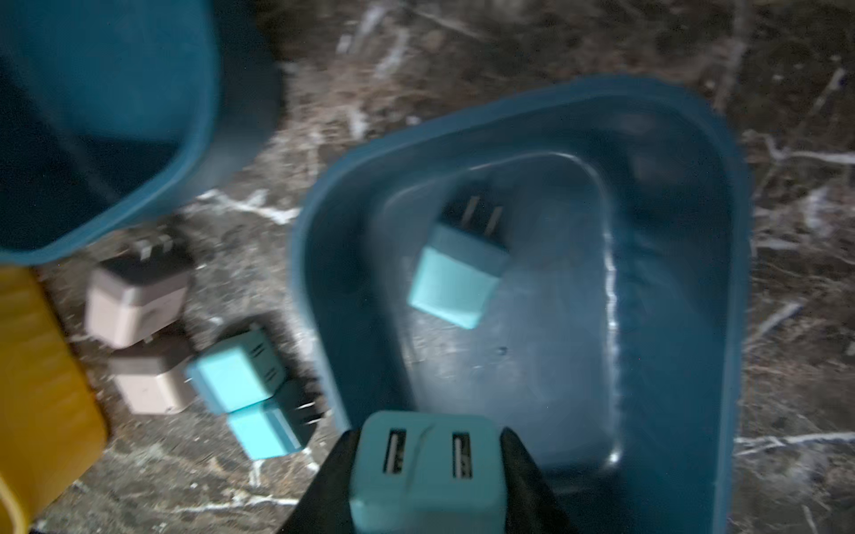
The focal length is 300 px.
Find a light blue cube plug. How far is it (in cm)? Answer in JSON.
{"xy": [274, 425], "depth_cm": 19.8}
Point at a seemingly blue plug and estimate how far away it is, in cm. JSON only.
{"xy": [464, 260], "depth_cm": 14.9}
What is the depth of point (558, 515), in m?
0.06
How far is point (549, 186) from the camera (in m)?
0.16
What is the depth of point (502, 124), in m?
0.10
